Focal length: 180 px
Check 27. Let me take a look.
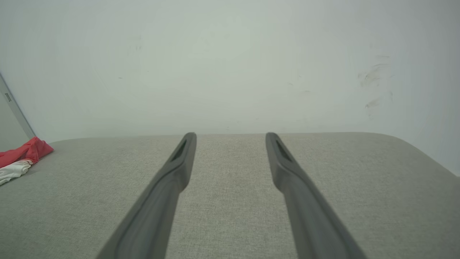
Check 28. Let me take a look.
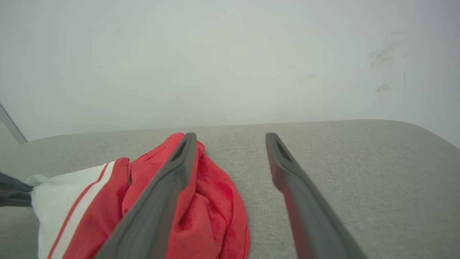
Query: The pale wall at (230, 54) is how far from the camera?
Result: It's about 20 inches away.
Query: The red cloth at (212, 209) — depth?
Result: Close to 7 inches.
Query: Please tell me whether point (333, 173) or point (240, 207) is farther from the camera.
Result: Point (333, 173) is farther.
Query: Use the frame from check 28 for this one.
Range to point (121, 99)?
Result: Around 24 inches.
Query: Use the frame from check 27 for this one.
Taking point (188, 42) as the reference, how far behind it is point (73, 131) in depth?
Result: 9 inches more distance.
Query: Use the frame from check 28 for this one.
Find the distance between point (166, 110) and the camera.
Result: About 24 inches.
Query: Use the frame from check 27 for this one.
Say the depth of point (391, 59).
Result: It's roughly 19 inches from the lens.
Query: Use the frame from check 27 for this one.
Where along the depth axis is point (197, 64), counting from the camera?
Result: 23 inches or so.
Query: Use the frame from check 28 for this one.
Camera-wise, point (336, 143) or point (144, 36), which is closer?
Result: Point (336, 143) is nearer the lens.
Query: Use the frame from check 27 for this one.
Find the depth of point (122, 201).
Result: Estimated at 11 inches.
